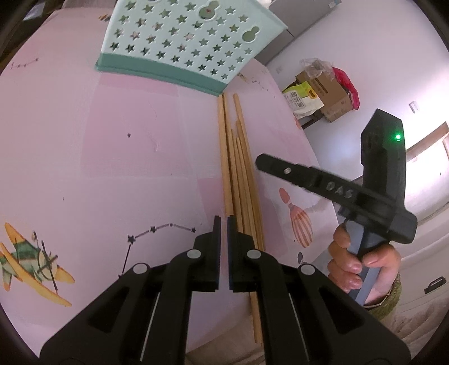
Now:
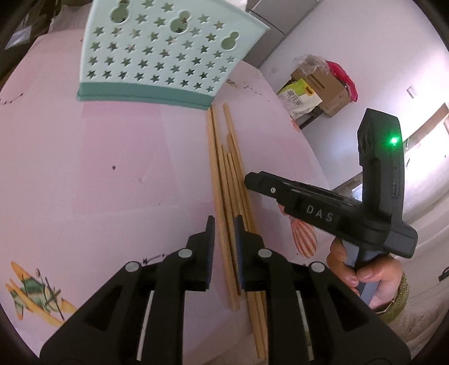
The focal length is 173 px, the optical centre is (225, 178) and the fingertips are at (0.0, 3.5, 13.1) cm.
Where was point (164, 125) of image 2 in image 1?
[179, 103]
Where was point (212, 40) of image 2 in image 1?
[234, 31]
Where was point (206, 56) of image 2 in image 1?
[226, 45]
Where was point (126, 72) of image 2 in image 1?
[149, 49]
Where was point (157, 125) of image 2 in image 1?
[172, 102]
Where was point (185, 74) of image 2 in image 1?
[204, 59]
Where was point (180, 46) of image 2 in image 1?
[205, 32]
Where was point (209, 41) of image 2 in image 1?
[231, 31]
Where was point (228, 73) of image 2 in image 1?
[243, 64]
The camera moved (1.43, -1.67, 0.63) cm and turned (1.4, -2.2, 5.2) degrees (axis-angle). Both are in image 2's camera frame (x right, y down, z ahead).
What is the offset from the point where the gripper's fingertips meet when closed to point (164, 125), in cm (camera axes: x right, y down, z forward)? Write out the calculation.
Match in image 1: (179, 103)
Lens distortion: small
With the camera's turn undone = (179, 103) rotated by (-1.4, 2.2, -5.2) degrees = (180, 113)
Parallax in x = 180 - 164 = 16 px
Pixels from centre = 180 - 225 = -45 px
Depth = (focal length * move right - pixels from centre * move ahead) / parallax = (173 * 1.43 - (-45) * 0.63) / 16 = (247.39 - (-28.35)) / 16 = 275.74 / 16 = 17.2 cm
Right of the camera ~ -6.6 cm
Down from the camera ~ -5.7 cm
Offset = (right, down, depth) - fingertips = (-6.6, -5.7, 17.2) - (0.0, 3.5, 13.1) = (-6.6, -9.2, 4.1) cm
Between the fingers? no
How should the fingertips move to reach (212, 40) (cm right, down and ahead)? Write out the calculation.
Match in image 1: (234, 31)
Lens distortion: too large to triangulate
Depth by eye ~ 13.4 cm
Right of the camera ~ -1.3 cm
Down from the camera ~ -14.1 cm
Offset = (right, down, depth) - fingertips = (-1.3, -14.1, 13.4) - (0.0, 3.5, 13.1) = (-1.3, -17.6, 0.3) cm
Between the fingers? no
